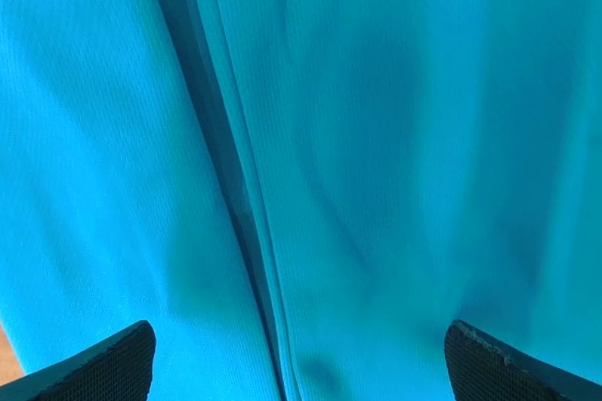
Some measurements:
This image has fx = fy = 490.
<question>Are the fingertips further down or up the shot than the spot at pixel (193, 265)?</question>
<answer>In the shot, the fingertips appear further down.</answer>
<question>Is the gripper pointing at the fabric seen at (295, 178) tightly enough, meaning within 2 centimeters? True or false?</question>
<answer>false</answer>
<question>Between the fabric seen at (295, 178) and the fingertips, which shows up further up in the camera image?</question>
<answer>In the camera image, the fabric seen at (295, 178) appears further up.</answer>
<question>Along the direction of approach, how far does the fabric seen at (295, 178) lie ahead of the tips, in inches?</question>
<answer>1.0 inches along the approach axis.</answer>
